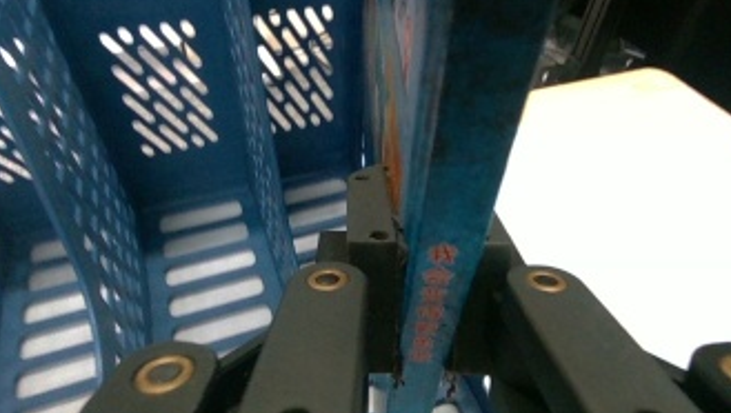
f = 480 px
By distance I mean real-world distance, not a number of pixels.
* **distance from the spot at (614, 85) to the spot at (118, 343):** 516 mm
* **the spot at (118, 343) depth from viewpoint:** 217 mm
* **farther from camera (the spot at (636, 325) vs the spot at (449, 47)):** The spot at (636, 325)
* **depth of the spot at (474, 245):** 71 mm
* **the spot at (243, 132) range from camera:** 332 mm
* **the spot at (614, 85) vs the spot at (101, 56) farther:** The spot at (614, 85)
* **measured distance the spot at (243, 132) to the spot at (449, 47):** 298 mm
